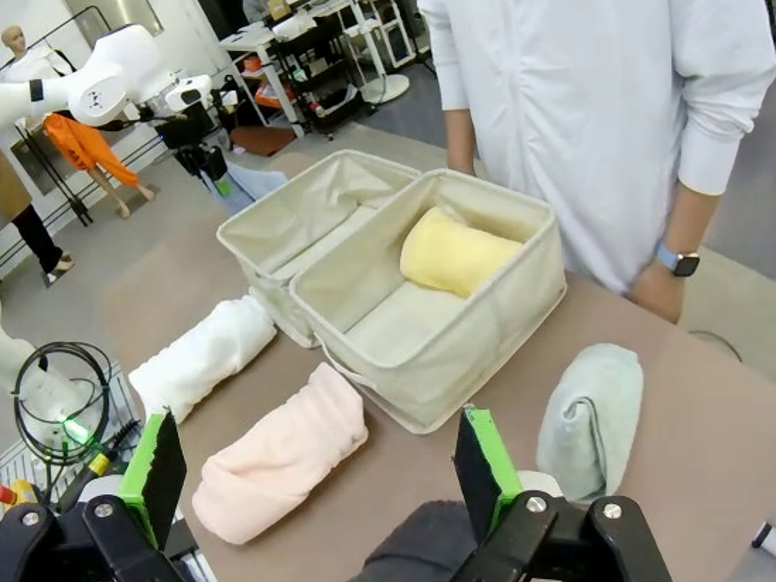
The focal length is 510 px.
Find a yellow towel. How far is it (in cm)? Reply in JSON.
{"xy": [451, 256], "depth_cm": 64.2}
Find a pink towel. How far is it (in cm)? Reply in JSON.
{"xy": [262, 475], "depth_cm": 53.2}
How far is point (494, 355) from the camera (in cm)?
56.3
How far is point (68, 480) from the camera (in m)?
0.900
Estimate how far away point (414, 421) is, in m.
0.558
